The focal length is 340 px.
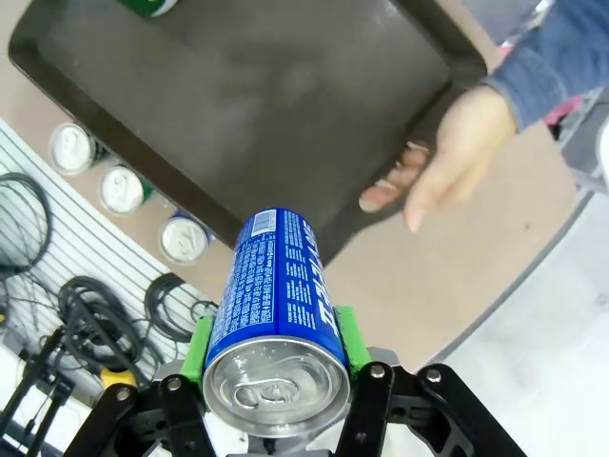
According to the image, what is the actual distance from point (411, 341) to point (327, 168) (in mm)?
416

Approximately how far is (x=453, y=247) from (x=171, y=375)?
523 millimetres

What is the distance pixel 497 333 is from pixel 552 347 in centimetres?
36.3

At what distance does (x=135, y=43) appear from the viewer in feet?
0.823

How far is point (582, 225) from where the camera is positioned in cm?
145.8

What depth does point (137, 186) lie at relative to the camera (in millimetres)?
313

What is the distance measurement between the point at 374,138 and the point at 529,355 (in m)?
1.572

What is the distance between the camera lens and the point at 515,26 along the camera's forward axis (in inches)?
45.61

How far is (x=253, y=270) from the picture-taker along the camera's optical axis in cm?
13.7

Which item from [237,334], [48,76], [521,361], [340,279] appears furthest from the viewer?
[521,361]

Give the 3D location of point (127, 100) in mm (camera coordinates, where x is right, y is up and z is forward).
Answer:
(-163, 125, 272)

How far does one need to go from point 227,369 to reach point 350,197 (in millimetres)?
264

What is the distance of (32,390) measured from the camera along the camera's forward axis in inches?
25.40

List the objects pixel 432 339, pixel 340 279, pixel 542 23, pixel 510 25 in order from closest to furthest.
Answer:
pixel 542 23 → pixel 340 279 → pixel 432 339 → pixel 510 25

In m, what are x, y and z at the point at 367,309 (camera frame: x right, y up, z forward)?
(0.105, -0.122, 0.562)

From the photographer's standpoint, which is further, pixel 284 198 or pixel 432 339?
pixel 432 339

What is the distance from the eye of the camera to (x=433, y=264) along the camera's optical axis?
1.780ft

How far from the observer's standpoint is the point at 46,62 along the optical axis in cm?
24.0

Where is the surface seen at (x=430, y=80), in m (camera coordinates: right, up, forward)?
(0.122, 0.151, 0.297)

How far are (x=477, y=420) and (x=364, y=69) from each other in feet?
0.958

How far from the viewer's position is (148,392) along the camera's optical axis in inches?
3.69

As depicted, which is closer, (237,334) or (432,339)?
(237,334)

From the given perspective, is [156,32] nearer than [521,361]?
Yes
